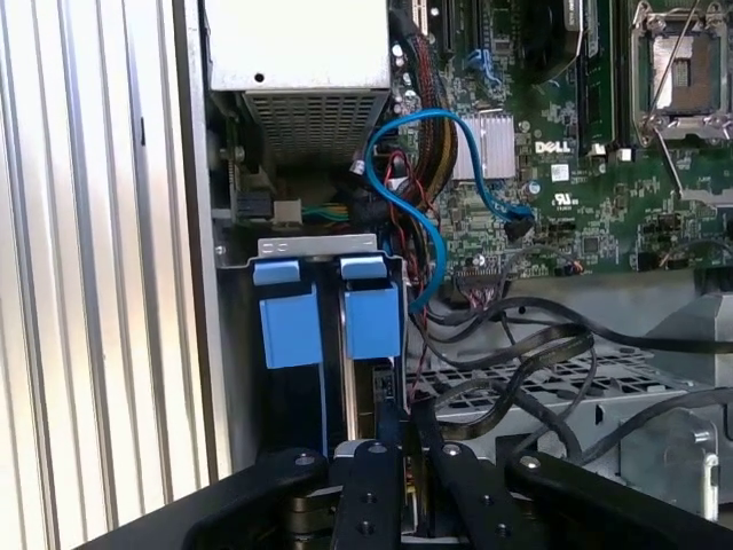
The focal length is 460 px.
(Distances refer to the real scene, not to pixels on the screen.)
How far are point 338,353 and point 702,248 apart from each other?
31.0cm

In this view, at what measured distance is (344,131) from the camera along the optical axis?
21.3 centimetres

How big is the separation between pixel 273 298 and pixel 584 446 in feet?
0.63

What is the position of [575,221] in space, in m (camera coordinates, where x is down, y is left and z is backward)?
(-0.043, -0.151, -0.326)

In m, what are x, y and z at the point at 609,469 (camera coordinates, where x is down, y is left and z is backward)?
(0.105, -0.136, -0.250)

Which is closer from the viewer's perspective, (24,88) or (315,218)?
(315,218)

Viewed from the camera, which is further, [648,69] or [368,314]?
[648,69]

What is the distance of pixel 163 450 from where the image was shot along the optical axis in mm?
315

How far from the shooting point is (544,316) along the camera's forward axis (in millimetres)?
340

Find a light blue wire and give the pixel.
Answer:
(432, 232)

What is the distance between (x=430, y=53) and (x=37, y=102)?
0.834ft

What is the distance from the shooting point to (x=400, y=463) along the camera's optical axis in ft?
0.35

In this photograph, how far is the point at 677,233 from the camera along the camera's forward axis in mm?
336

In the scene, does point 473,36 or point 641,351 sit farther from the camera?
point 641,351

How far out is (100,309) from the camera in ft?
1.00

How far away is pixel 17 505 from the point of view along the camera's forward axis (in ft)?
0.99

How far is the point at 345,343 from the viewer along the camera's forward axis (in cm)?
17.5

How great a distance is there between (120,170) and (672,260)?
0.40 metres
